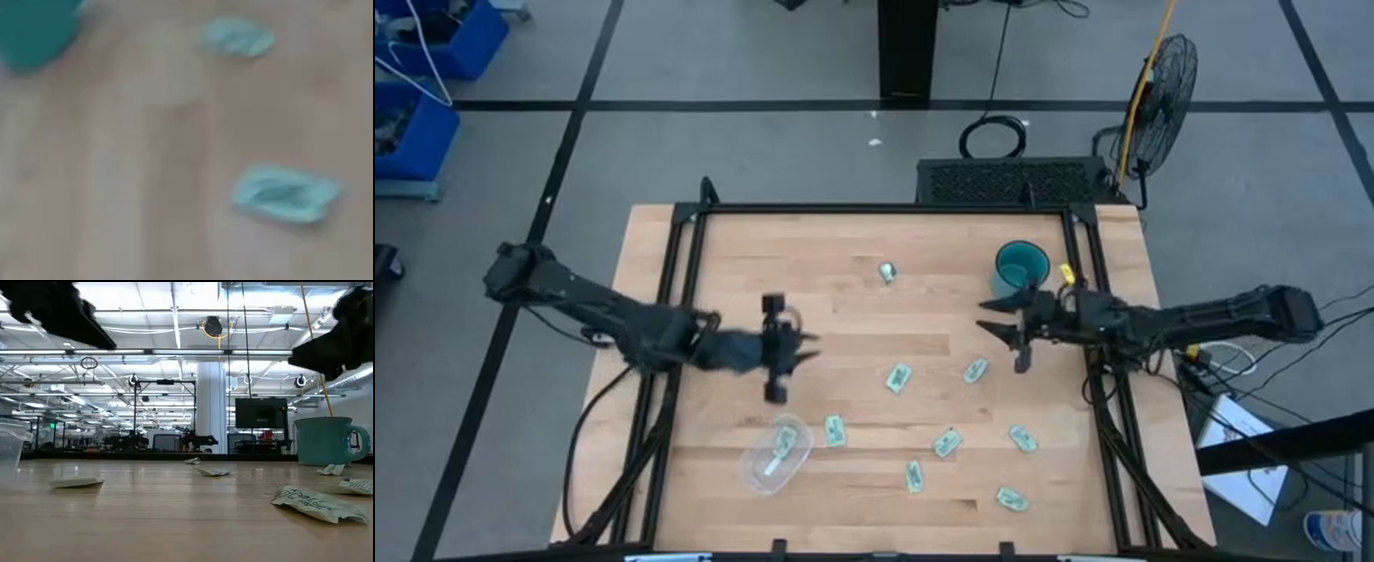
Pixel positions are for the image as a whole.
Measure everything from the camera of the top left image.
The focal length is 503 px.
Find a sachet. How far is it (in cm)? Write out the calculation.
Location: (287, 195)
Edge pixels: (237, 185), (330, 205)
Size in pixels = √((330 − 237)² + (205 − 185)²) = 95 px
Actual size ≈ 5.9 cm
Depth = focal length × actual size ÷ size in pixels = 503 × 5.9 ÷ 95 = 31.2 cm
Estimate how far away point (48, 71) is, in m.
0.49
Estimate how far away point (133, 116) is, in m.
0.41
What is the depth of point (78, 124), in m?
0.43
